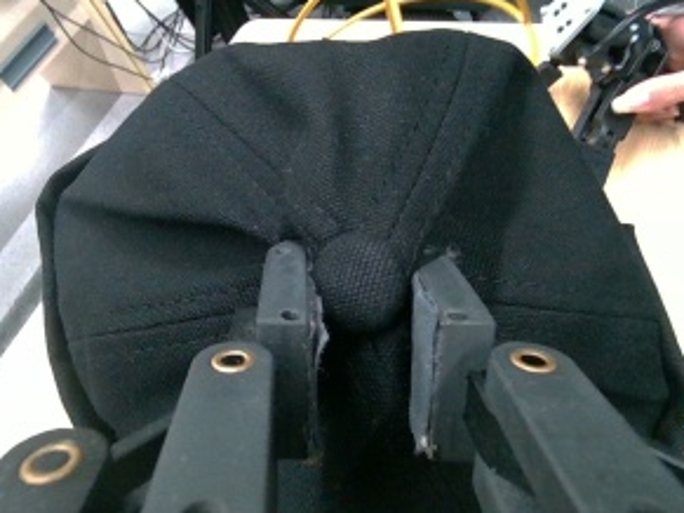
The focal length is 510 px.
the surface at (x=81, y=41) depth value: 1503 millimetres
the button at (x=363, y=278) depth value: 94 millimetres
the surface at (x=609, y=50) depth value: 406 millimetres
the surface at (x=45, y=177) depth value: 1636 millimetres
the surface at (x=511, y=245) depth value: 111 millimetres
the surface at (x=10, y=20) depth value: 1269 millimetres
